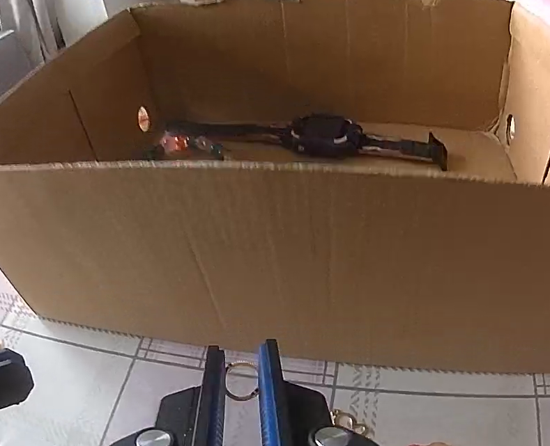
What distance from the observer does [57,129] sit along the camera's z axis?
229 millimetres

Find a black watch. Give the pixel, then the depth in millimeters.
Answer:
[323,136], 302 millimeters

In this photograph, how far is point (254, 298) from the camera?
16.6 cm

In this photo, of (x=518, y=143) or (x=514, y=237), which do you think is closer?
(x=514, y=237)

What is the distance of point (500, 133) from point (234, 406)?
0.289 m

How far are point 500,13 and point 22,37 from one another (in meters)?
1.851

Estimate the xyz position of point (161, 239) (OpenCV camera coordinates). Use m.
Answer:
(-0.040, 0.005, 0.149)

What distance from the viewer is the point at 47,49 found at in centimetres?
160.1

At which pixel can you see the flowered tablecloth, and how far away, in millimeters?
[486,420], 161 millimeters

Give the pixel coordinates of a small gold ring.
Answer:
(240, 380)

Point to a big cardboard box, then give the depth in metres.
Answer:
(312, 252), 0.141 metres

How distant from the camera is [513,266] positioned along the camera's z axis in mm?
128

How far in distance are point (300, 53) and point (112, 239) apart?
0.727ft

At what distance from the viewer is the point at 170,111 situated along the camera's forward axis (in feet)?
1.184

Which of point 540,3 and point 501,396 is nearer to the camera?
point 501,396

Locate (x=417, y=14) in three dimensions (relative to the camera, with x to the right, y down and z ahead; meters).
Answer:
(0.104, -0.150, 0.271)

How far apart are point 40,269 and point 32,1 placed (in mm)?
1838

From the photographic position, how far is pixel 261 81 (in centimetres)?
33.0

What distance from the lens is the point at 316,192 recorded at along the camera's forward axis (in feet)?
0.397

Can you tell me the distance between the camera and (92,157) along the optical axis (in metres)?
0.268

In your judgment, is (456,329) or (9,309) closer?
(456,329)
